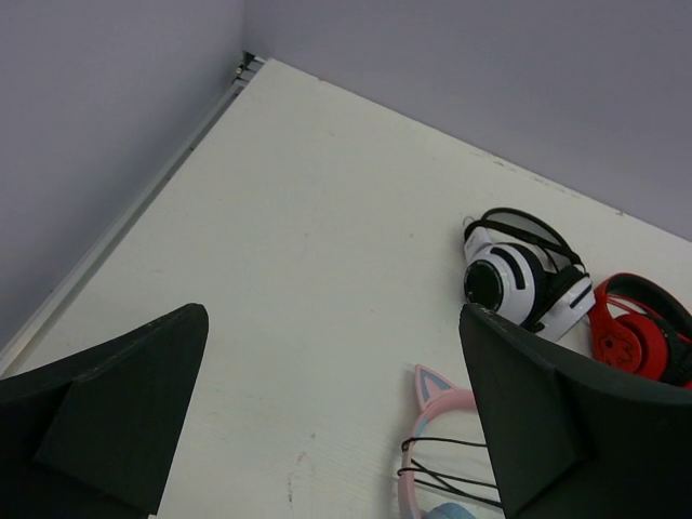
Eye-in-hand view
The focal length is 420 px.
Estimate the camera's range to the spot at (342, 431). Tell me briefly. Looks like 40.1 centimeters.
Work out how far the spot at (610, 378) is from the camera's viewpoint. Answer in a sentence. It's roughly 7.8 centimeters from the lens.
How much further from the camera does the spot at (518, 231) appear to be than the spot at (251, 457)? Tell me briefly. Roughly 14.7 centimeters.
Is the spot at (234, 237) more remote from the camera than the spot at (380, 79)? no
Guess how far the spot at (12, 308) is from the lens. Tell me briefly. Depth: 38.5 centimeters.
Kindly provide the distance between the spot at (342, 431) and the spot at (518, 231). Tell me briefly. Looks like 31.5 centimeters.
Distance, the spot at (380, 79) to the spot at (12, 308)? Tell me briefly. 56.4 centimeters or so.
